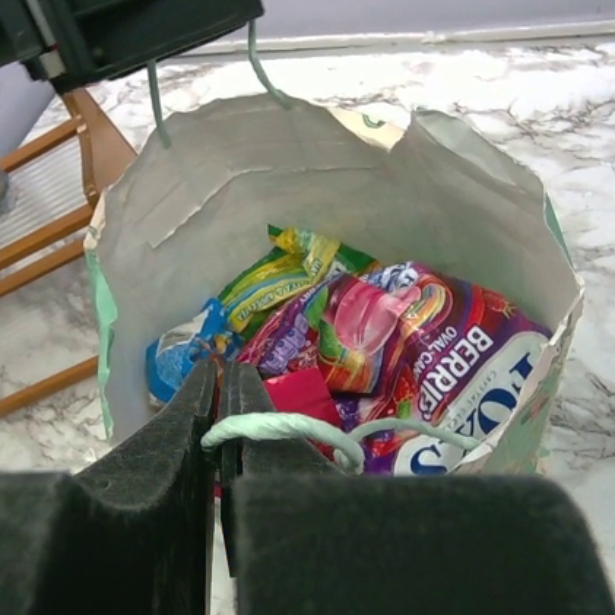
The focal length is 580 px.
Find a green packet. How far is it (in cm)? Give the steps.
Pixel: (307, 257)
Endpoints: (221, 303), (336, 240)
Apparent size = √((336 - 221)² + (303 - 240)²) = 131 px
True size ≈ 7.6 cm
Distance = focal length × true size / apparent size = 580 × 7.6 / 131 = 33.6 cm
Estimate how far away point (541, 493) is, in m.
0.034
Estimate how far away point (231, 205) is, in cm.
33.4
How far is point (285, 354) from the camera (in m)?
0.297
